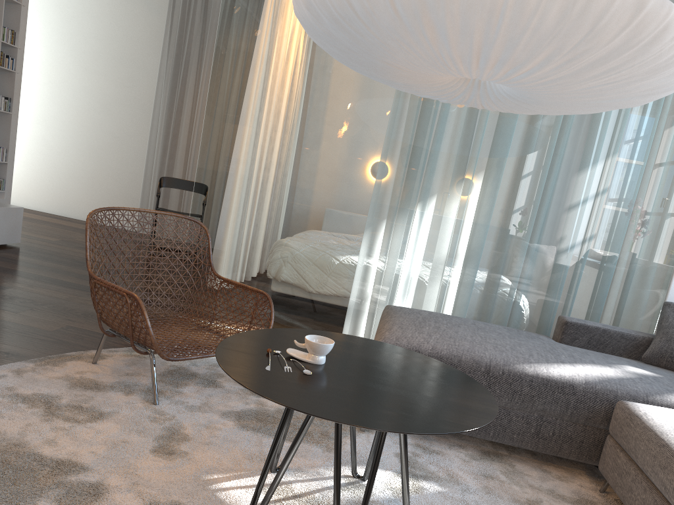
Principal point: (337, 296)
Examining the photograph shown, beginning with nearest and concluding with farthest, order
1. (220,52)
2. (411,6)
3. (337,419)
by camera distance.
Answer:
1. (337,419)
2. (411,6)
3. (220,52)

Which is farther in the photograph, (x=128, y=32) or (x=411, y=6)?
(x=128, y=32)

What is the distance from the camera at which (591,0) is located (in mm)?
1492

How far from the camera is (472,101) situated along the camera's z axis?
2.42 metres

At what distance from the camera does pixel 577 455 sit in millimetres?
2383

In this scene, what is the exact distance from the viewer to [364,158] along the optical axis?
3.43 metres

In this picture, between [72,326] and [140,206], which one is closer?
[72,326]

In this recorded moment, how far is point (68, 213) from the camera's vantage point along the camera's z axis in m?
7.23

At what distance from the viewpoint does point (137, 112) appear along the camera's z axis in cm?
691

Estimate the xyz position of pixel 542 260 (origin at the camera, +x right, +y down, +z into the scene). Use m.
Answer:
(1.20, -0.21, 3.39)

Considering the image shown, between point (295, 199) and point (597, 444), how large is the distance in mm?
2115

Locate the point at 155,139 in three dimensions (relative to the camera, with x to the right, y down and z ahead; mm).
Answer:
(-2072, -1783, 6626)

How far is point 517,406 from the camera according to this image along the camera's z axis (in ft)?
7.83

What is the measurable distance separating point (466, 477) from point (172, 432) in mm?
1122

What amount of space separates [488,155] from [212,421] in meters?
2.16

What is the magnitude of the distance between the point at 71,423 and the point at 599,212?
9.47ft

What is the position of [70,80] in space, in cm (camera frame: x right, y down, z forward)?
(-319, -258, 696)

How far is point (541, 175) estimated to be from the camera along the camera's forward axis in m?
3.32

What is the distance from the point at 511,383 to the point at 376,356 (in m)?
0.73

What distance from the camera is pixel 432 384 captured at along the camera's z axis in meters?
1.76

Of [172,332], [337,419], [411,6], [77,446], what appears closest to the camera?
[337,419]

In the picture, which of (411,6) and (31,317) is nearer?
(411,6)

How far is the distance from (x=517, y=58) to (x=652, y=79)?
460 millimetres
